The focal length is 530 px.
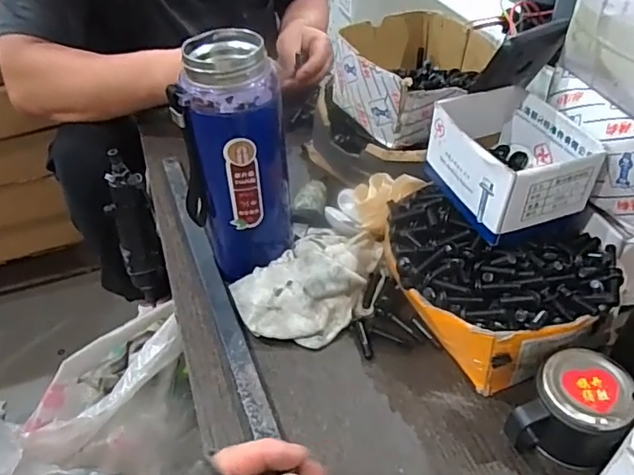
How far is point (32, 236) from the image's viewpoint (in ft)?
4.45

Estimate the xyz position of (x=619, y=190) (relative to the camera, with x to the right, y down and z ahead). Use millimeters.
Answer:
(231, -36, 407)

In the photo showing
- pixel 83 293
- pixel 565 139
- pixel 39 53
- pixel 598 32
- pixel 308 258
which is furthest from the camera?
pixel 83 293

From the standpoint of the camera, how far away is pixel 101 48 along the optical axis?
2.808ft

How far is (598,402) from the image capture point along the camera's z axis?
13.86 inches

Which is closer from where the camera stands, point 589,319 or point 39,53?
point 589,319

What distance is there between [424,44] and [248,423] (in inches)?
19.27

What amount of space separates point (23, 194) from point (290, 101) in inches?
33.97

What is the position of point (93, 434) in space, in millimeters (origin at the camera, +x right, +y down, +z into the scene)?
(-274, 241, 654)

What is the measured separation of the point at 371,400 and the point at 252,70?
0.27 metres

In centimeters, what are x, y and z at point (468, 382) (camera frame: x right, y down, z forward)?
(12.1, 11.6, 42.6)

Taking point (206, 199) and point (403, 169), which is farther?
point (403, 169)

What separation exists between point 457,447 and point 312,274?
0.18 meters

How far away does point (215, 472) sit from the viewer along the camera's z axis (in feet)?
0.93

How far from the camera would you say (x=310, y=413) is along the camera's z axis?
41.5cm

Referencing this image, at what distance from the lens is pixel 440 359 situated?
1.466 feet

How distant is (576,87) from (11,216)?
129.9 centimetres

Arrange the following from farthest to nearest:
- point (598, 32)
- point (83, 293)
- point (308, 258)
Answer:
point (83, 293) → point (308, 258) → point (598, 32)

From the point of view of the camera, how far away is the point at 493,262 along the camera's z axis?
423 millimetres

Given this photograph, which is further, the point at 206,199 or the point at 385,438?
the point at 206,199

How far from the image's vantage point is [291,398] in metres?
0.42

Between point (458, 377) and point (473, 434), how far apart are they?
0.158 ft

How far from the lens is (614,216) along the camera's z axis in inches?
16.59
